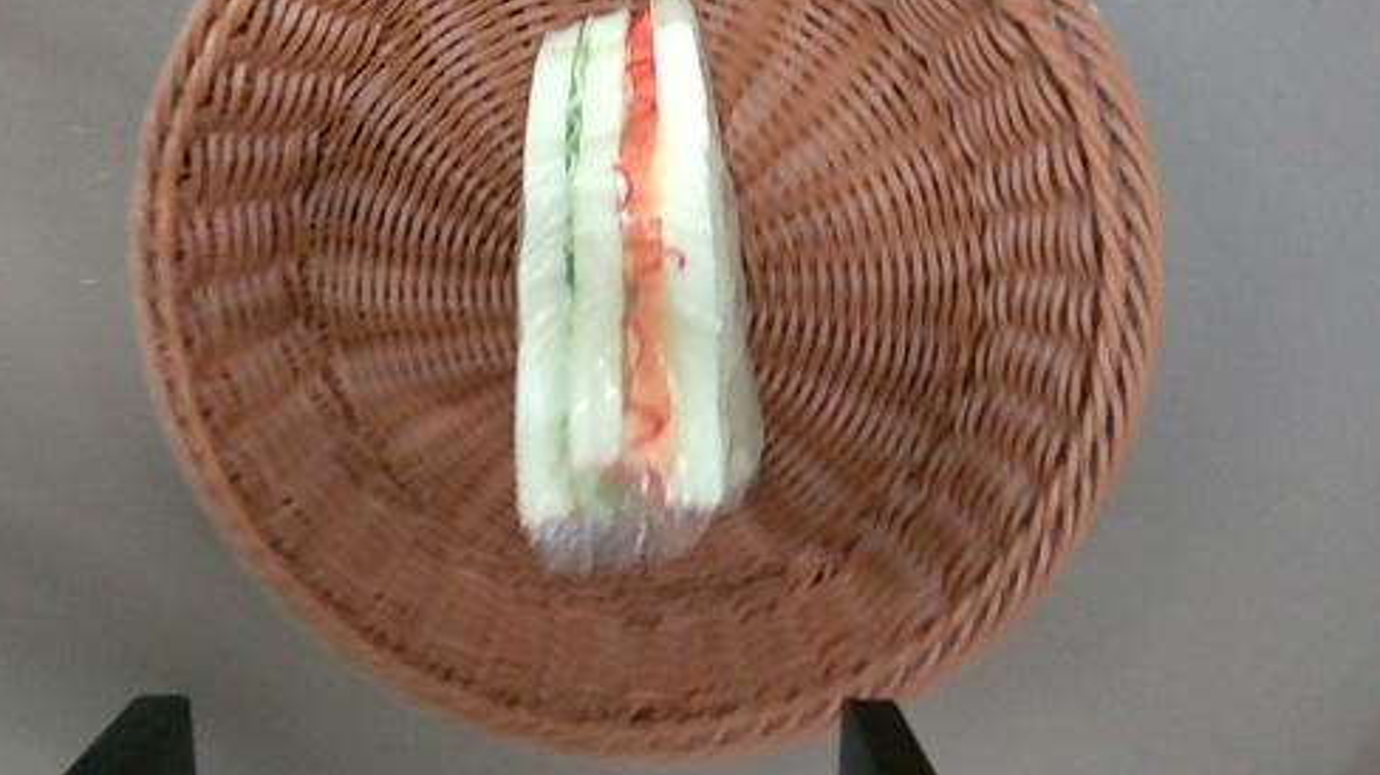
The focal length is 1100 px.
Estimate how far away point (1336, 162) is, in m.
0.329
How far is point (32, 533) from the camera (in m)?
0.420
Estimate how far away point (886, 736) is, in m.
0.132
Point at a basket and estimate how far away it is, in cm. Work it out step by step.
Position in the image: (320, 38)
Endpoints: (134, 253), (1158, 253)
Size in the image = 1158 - 134 = 1024 px
True size: about 28.7 cm
Distance from the camera = focal length * true size / size in the image = 1100 * 28.7 / 1024 = 30.8 cm
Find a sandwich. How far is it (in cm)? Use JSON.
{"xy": [640, 278], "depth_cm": 26.4}
